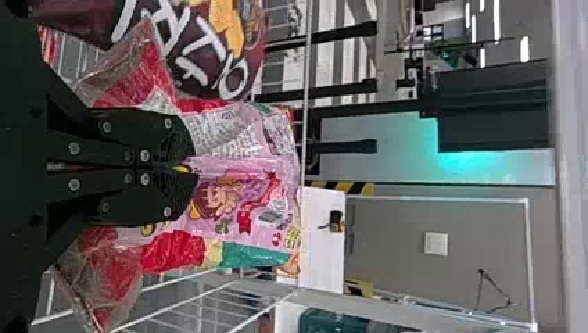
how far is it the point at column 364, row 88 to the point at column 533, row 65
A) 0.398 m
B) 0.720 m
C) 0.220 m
B
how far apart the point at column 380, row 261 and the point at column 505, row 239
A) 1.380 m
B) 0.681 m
B
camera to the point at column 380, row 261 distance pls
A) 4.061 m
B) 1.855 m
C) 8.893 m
B
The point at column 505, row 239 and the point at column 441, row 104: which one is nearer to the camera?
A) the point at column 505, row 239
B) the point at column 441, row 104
B
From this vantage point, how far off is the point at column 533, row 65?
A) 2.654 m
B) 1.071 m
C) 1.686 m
B
